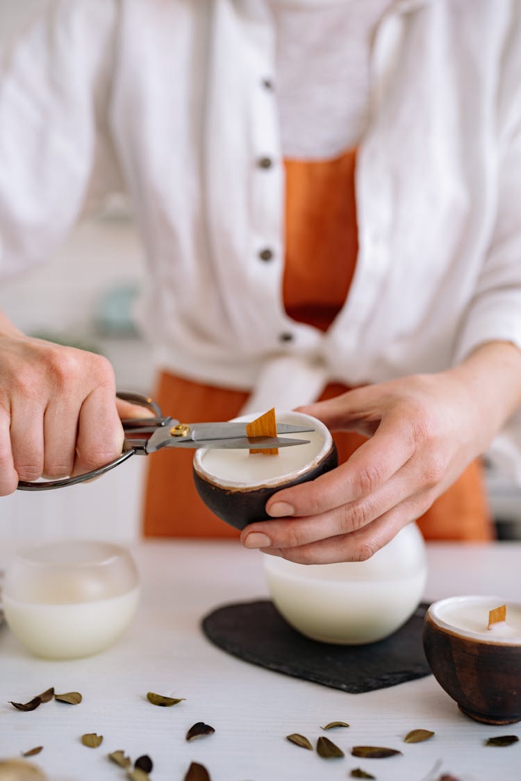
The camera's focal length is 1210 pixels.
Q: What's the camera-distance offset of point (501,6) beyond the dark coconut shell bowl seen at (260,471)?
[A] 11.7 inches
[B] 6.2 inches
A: [A]
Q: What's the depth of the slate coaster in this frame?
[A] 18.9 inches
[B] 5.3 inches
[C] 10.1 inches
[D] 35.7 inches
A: [D]
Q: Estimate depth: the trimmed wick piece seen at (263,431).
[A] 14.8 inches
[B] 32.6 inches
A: [B]
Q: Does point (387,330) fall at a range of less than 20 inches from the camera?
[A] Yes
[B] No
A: [B]
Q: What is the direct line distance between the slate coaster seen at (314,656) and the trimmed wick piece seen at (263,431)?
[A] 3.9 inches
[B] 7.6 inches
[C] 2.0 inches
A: [B]
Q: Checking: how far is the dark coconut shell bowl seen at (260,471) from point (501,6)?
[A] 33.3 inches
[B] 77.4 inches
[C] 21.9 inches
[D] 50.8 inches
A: [C]
